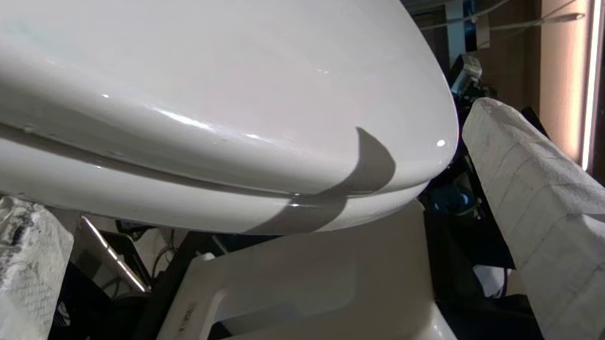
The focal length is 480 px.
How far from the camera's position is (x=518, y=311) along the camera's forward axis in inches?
11.72

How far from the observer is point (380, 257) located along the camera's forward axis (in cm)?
34.8

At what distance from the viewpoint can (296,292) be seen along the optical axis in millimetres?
385

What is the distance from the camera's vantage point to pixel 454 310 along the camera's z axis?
0.297 m

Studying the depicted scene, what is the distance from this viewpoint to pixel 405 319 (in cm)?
29.6

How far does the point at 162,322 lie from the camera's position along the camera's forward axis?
42.9 centimetres

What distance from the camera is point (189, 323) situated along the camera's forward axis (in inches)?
15.92

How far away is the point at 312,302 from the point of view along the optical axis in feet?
1.246

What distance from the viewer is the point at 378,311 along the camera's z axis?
311 millimetres
